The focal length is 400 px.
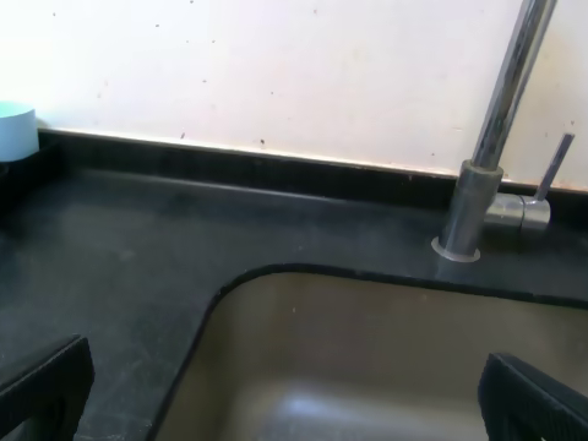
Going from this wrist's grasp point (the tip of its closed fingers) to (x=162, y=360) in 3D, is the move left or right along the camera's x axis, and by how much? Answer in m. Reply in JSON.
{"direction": "left", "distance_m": 0.087}

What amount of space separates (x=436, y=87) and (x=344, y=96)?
98 millimetres

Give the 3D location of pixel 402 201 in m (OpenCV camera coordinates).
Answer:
(0.130, -0.023, 0.485)

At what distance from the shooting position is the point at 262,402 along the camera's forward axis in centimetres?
26.6

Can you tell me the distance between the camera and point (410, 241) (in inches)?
16.65

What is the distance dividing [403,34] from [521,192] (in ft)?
0.747

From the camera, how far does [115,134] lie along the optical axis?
1.634ft

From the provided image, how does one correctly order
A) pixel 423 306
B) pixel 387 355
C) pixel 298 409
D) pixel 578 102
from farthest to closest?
1. pixel 578 102
2. pixel 423 306
3. pixel 387 355
4. pixel 298 409

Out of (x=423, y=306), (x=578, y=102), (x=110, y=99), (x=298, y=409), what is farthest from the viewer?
(x=110, y=99)

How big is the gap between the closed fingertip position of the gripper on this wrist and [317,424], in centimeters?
18.8

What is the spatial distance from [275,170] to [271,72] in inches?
4.38

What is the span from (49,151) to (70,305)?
0.252m

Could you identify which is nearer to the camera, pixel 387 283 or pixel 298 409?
pixel 298 409

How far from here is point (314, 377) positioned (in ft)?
0.953

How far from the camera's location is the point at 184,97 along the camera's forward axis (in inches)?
18.41

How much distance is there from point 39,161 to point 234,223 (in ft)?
0.798

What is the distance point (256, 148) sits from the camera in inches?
19.24

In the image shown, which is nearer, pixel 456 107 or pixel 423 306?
pixel 423 306

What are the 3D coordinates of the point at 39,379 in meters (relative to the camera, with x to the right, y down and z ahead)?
(-0.050, 0.031, 0.077)

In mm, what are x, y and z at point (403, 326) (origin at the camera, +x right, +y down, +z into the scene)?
(93, 90, 341)

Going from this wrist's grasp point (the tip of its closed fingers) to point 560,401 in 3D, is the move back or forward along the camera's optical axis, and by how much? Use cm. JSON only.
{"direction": "back", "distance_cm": 2.3}

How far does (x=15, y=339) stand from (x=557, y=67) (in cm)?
54.9

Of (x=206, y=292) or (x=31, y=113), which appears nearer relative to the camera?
(x=206, y=292)

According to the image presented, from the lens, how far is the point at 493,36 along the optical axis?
0.407m

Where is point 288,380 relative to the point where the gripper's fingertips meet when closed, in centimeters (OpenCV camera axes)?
(-0.2, 7.9, 18.9)

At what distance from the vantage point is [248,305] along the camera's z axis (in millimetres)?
338

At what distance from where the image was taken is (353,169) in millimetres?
475
